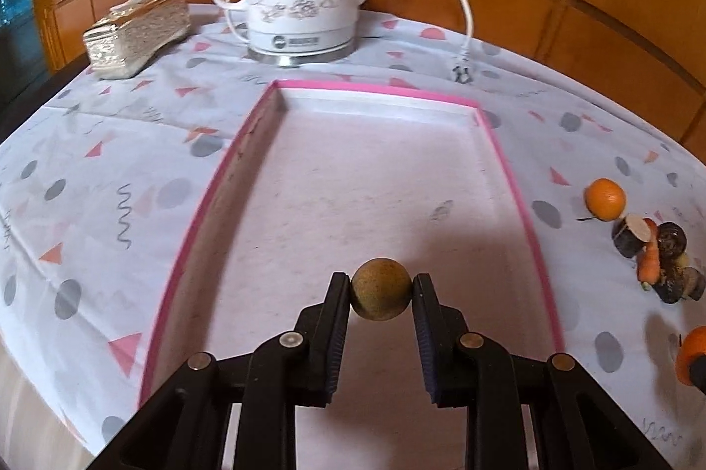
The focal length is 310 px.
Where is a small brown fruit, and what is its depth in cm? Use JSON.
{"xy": [380, 289], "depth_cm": 10.5}
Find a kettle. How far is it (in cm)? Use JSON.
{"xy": [302, 4], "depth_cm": 28.0}
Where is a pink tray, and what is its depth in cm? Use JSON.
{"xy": [506, 173], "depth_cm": 20.2}
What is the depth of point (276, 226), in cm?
17.8
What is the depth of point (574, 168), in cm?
27.5
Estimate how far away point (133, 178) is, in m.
0.19
